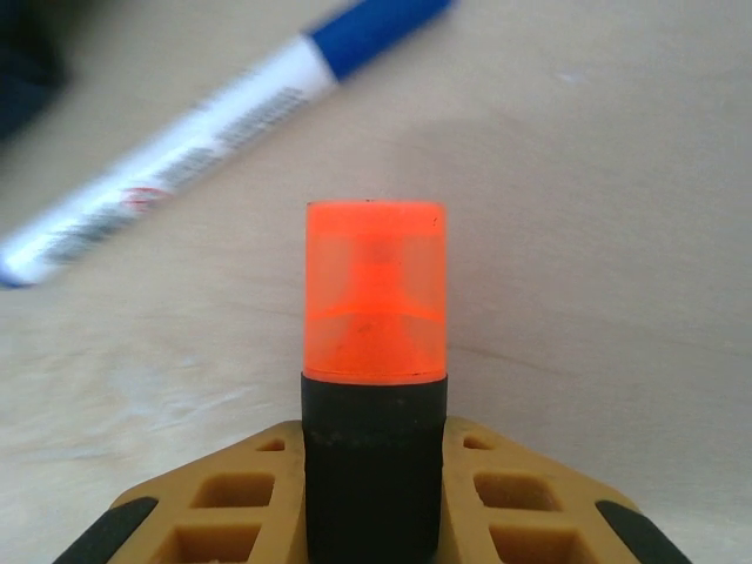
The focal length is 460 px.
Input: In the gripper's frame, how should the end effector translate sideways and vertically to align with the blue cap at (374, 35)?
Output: Left: 0.1 centimetres / up: 7.5 centimetres.
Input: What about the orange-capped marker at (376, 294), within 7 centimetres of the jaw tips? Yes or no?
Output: Yes
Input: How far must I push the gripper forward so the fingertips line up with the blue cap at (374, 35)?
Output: About 5.3 centimetres.
